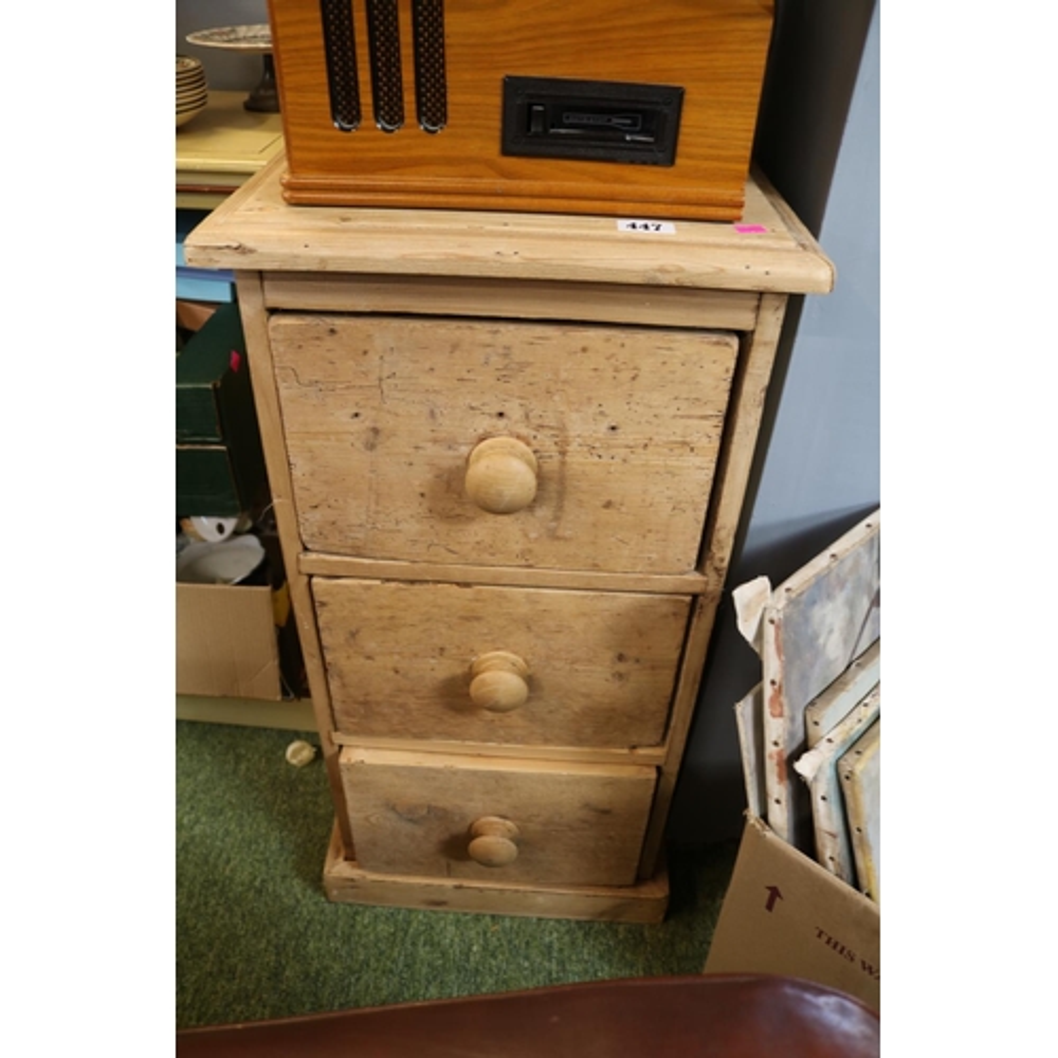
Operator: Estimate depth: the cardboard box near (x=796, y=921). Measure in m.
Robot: About 1.059 metres.
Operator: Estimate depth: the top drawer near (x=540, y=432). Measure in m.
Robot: About 0.959 metres.
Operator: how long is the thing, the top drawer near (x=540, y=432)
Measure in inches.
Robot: About 13.2 inches.
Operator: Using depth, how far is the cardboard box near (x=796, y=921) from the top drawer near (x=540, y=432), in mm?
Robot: About 477 millimetres.
